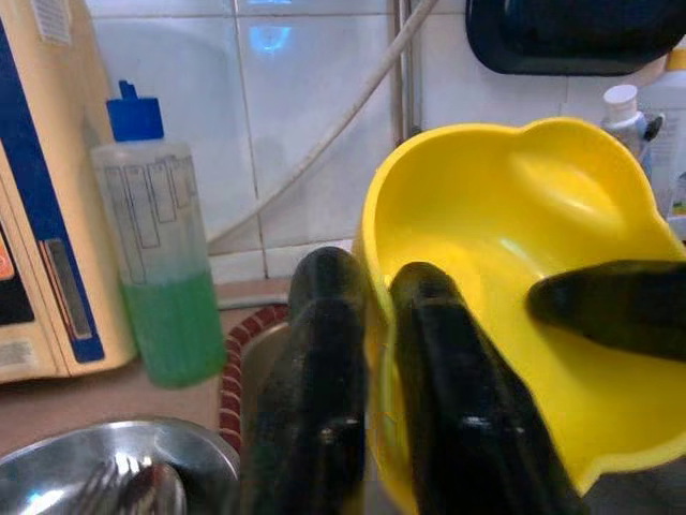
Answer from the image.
When pixel 56,495 and pixel 509,396 are compared by distance to the camera, the closer is pixel 509,396.
In this image, the depth of pixel 168,192 is roughly 269 mm.
With pixel 269,312 set to zero depth, pixel 322,235 sits at 72 mm.
